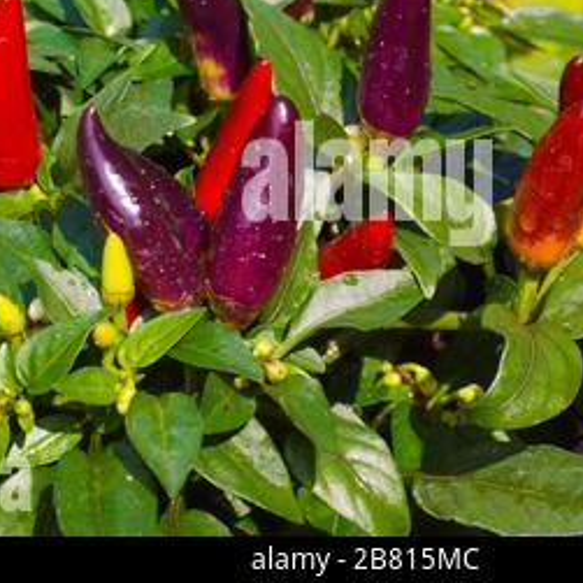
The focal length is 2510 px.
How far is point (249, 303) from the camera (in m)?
0.435
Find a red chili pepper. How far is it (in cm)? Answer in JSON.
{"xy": [3, 98], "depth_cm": 46.0}
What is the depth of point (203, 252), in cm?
44.2
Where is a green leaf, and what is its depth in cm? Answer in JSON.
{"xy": [540, 498], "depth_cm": 44.7}
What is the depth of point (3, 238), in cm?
44.4
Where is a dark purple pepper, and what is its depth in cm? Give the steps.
Position in the image: (256, 219)
Endpoints: (233, 324), (284, 98)
Size in the image = √((284 - 233)² + (324 - 98)²) = 232 px
Physical size ≈ 3.9 cm
Distance from the camera = focal length × physical size / size in the image = 2510 × 3.9 / 232 = 42.2 cm
